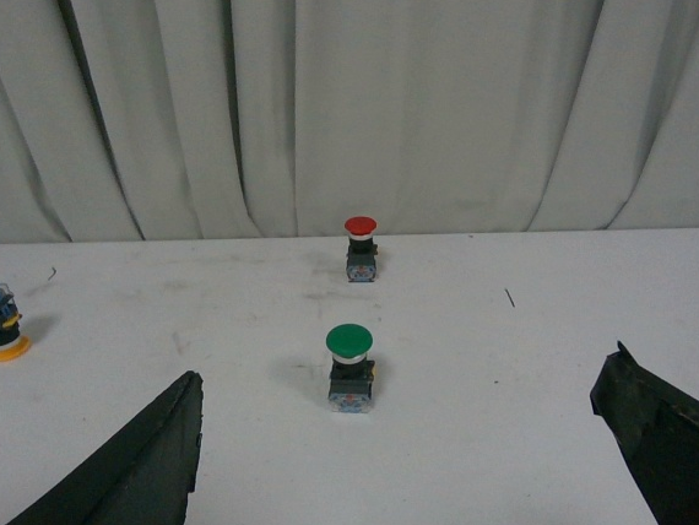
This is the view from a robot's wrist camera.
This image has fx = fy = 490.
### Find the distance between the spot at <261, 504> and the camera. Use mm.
The spot at <261, 504> sits about 356 mm away.

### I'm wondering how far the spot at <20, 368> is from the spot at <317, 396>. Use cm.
About 30.7 cm.

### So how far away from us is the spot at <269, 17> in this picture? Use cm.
The spot at <269, 17> sits about 53.0 cm away.

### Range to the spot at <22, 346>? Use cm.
It's about 50.5 cm away.

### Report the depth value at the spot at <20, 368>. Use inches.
The depth is 19.1 in.

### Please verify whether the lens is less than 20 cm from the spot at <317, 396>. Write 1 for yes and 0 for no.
0

